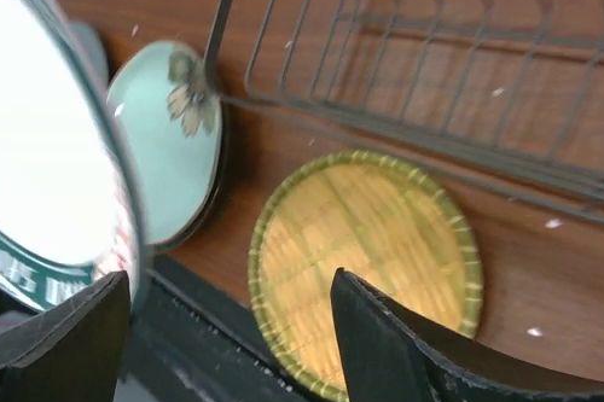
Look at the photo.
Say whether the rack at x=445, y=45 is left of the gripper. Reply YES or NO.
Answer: NO
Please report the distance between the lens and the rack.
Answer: 31.4 cm
